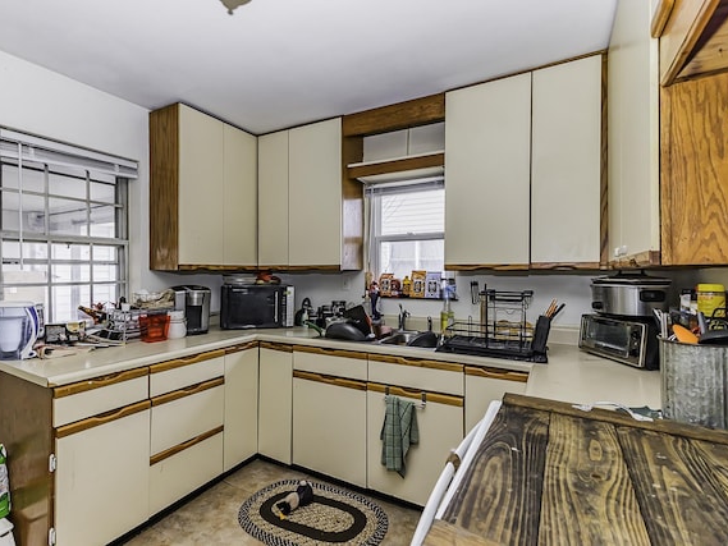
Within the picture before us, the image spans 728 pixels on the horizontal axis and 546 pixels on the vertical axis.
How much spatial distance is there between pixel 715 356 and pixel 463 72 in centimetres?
181

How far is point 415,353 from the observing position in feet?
6.89

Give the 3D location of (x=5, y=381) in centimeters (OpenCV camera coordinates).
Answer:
(-172, 52, 183)

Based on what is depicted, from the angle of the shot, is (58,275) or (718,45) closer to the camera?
(718,45)

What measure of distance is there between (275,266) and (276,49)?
1554 millimetres

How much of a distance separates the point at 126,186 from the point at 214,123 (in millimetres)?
734

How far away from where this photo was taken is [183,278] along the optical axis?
2.91 meters

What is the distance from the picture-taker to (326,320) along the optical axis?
2.81 metres

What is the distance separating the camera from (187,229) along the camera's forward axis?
8.36ft

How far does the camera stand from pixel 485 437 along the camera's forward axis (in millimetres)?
977

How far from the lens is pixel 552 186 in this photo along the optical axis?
2094mm

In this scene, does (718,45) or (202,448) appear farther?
(202,448)

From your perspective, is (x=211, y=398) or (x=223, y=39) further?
(x=211, y=398)

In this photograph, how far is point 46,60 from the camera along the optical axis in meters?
2.00

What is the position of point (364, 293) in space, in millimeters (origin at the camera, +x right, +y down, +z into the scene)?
(-2, 157, 2995)

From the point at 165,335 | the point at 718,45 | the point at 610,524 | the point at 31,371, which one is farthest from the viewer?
the point at 165,335

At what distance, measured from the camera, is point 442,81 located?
7.50ft

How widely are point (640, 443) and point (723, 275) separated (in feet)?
3.73

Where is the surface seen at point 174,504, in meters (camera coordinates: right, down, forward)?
(-1.02, 1.25, 2.08)

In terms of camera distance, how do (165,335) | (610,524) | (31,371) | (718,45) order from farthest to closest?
(165,335) → (31,371) → (718,45) → (610,524)

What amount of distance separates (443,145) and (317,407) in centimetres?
190

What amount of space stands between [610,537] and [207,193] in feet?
8.91

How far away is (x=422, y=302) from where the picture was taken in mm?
2779
